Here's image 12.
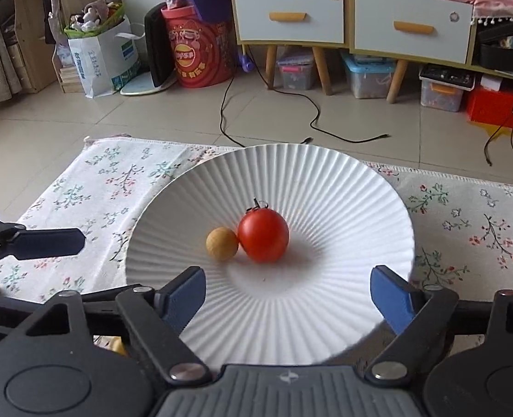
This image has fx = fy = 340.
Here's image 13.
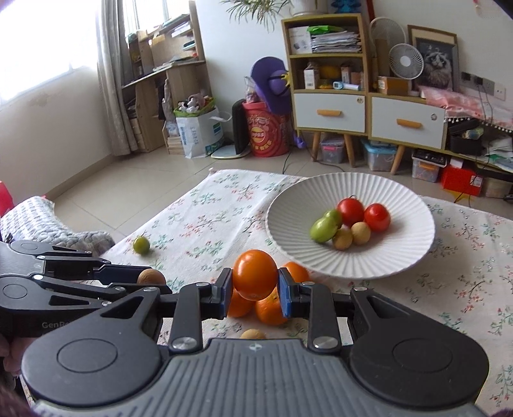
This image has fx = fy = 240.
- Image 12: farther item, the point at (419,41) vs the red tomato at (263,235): the point at (419,41)
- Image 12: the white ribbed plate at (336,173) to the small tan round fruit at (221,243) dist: 0.113 m
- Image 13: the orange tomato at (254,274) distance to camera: 0.130 m
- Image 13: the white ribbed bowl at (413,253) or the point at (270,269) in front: the point at (270,269)
